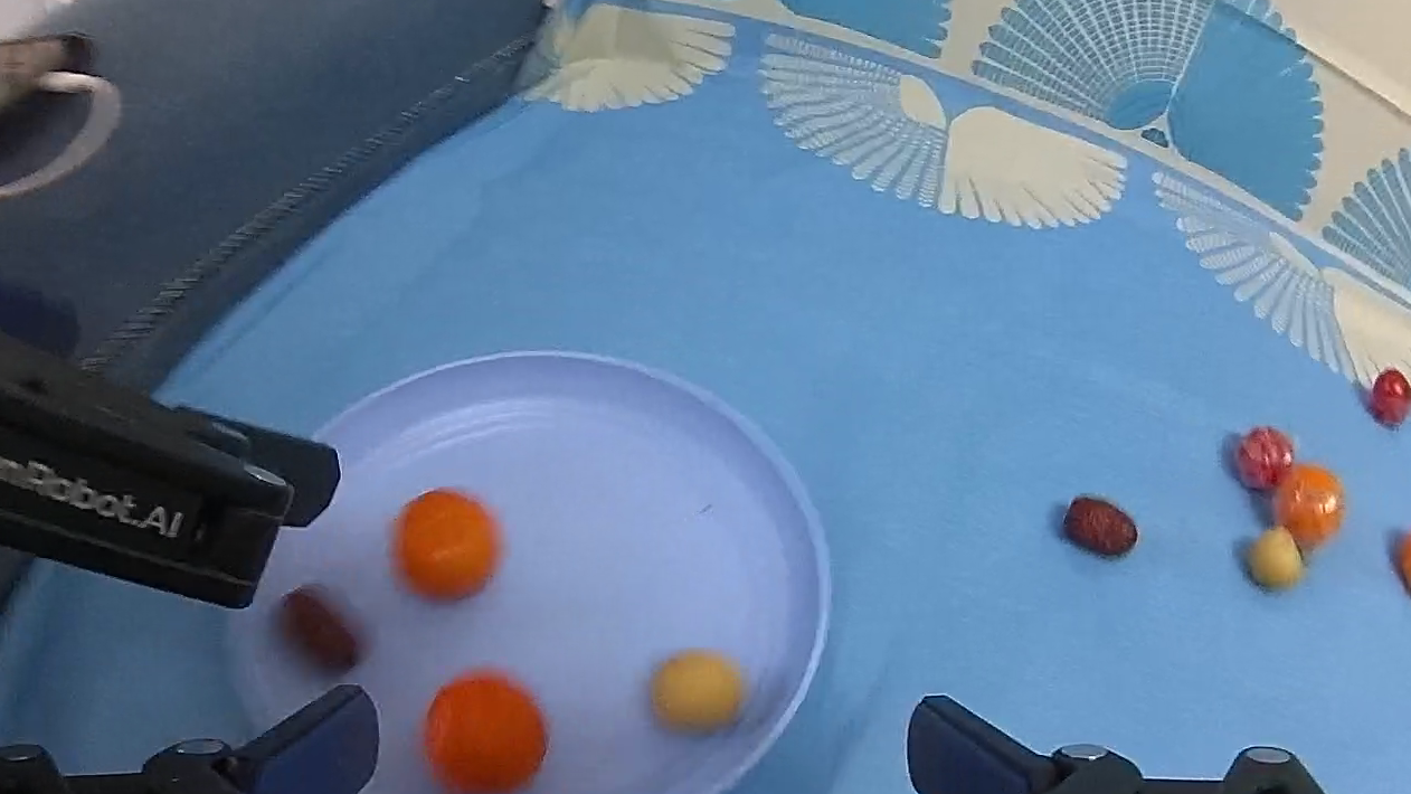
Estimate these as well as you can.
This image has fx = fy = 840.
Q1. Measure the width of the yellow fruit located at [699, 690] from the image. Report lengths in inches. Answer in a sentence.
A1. The physical width of the yellow fruit located at [699, 690] comes out to 1.2 in.

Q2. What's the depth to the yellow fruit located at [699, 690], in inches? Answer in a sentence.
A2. From the lens, the yellow fruit located at [699, 690] is about 9.7 in away.

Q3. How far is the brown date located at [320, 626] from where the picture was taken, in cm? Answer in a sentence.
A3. In this image, the depth of the brown date located at [320, 626] is roughly 26.4 cm.

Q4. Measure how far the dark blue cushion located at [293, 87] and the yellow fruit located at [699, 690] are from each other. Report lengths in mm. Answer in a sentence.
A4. A string stretched from the dark blue cushion located at [293, 87] to the yellow fruit located at [699, 690] would measure 347 mm.

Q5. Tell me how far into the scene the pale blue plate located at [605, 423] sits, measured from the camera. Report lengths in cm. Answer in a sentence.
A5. The pale blue plate located at [605, 423] is at a depth of 32.8 cm.

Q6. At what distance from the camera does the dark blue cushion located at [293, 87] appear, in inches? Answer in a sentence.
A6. The depth of the dark blue cushion located at [293, 87] is 14.0 in.

